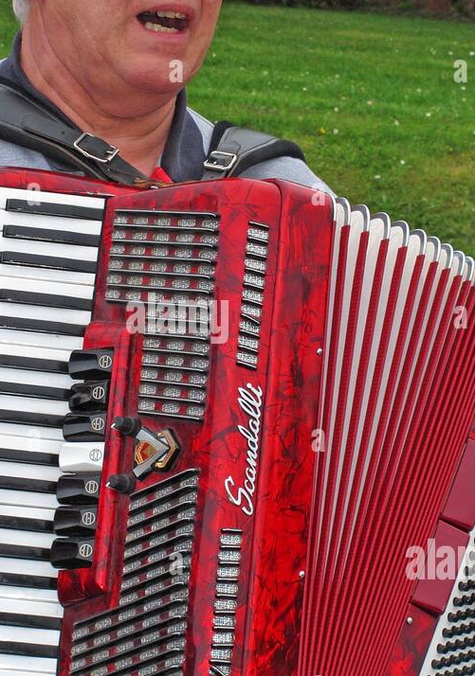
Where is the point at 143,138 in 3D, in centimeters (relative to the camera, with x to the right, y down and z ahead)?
(-14, -31, 254)

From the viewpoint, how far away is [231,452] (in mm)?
2056

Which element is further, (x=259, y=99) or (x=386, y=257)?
(x=259, y=99)

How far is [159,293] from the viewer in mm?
2116

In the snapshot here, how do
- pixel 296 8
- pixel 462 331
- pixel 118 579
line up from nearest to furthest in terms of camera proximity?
pixel 118 579
pixel 462 331
pixel 296 8

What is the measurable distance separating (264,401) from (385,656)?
0.44m

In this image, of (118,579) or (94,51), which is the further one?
(94,51)

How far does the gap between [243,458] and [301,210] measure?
34 cm

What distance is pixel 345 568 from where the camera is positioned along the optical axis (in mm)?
2225

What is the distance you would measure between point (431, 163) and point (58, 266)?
6.59 meters

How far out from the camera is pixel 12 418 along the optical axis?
208 cm

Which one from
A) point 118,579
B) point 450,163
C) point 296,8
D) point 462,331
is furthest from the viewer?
point 296,8

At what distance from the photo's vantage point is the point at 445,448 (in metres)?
2.37

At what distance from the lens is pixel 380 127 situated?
29.1 feet

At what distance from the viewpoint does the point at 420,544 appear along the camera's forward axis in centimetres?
235

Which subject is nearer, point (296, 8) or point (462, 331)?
point (462, 331)

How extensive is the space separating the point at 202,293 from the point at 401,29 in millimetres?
12429

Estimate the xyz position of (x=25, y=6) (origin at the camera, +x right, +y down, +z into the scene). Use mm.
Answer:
(-329, -515, 2568)

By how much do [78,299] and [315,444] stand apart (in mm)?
357

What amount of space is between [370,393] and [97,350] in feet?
1.35

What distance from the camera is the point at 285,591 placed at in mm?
2058

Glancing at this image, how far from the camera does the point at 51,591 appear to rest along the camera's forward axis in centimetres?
207

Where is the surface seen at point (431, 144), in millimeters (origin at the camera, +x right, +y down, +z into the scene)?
(1017, -1015, 8746)
